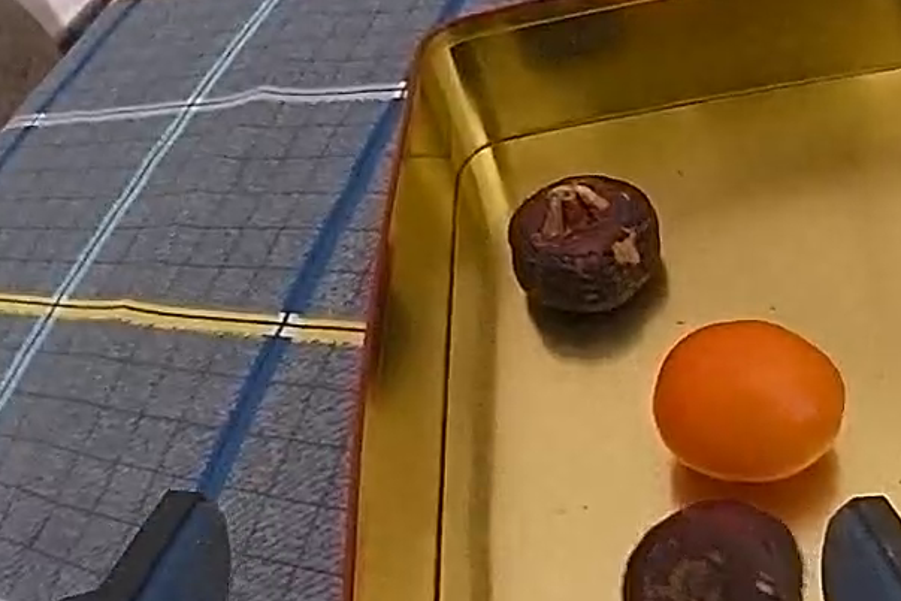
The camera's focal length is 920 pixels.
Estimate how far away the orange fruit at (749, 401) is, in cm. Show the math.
Actual size ≈ 4.0 cm
Opposite edges: (652, 397), (844, 405)
Size in the image = sqrt((844 - 652)^2 + (405 - 397)^2) = 192 px
Depth = focal length * actual size / size in the image = 920 * 4.0 / 192 = 19.2 cm
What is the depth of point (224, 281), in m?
0.286
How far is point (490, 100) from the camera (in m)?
0.276
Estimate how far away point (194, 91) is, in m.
0.378
